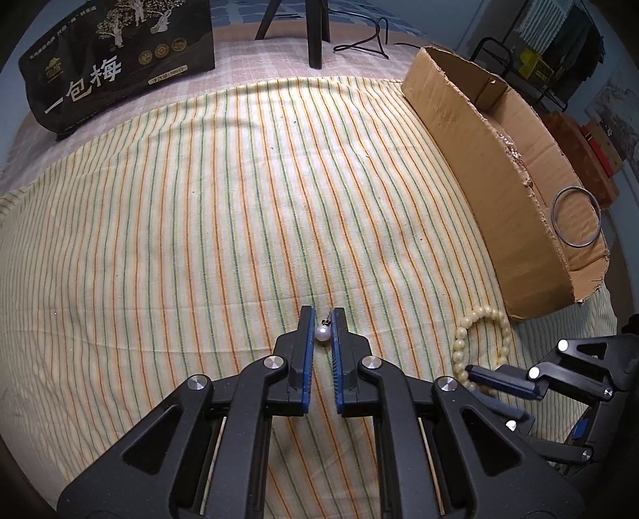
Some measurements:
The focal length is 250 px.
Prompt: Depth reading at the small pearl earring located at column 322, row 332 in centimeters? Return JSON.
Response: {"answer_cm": 12}

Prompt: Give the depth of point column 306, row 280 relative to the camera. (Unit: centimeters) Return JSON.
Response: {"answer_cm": 13}

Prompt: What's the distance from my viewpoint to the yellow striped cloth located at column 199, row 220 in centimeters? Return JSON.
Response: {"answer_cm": 13}

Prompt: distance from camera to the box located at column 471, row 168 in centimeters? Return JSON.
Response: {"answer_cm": 15}

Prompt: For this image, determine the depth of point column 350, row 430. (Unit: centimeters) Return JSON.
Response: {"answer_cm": 10}

